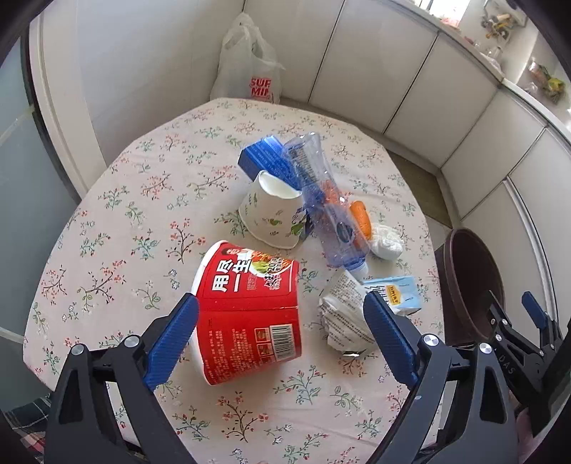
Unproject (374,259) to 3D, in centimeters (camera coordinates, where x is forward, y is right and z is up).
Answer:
(30.3, 13.8, -3.5)

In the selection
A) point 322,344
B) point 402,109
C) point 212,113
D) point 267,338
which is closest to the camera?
point 267,338

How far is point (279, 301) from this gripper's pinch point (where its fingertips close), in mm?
27

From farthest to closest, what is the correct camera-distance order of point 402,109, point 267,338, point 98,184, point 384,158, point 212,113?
point 402,109 > point 384,158 > point 212,113 > point 98,184 > point 267,338

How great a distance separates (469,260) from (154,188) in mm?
693

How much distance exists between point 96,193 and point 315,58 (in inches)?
37.12

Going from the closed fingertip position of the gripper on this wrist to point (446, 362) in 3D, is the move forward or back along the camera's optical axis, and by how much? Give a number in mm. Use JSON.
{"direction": "back", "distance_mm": 78}

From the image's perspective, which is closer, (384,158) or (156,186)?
(156,186)

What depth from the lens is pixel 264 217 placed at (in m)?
0.244

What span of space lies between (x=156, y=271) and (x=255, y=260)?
0.132 m

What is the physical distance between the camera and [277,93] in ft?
2.694

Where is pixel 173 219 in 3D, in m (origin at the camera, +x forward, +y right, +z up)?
(0.266, -0.142, 0.022)

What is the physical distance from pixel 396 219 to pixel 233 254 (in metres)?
0.305

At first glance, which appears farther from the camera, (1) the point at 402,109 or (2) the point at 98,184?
(1) the point at 402,109

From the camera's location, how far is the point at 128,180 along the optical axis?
0.919 feet

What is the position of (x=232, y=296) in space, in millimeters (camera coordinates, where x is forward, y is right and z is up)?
(161, -37, -46)

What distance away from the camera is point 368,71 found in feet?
2.287

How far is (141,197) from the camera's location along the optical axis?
0.888 ft

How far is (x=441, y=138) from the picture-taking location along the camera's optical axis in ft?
2.699

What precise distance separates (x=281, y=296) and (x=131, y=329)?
0.176 meters

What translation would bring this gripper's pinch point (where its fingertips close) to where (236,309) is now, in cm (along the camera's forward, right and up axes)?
(2.5, -3.4, -2.0)

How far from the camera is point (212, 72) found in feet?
2.162

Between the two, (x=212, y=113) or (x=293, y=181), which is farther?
(x=212, y=113)

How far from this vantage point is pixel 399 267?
0.306 metres

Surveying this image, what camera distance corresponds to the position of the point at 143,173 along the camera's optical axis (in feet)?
0.965

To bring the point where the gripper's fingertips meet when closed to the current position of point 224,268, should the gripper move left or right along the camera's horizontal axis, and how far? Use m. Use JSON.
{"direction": "left", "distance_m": 0.048}

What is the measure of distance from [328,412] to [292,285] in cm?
16.7
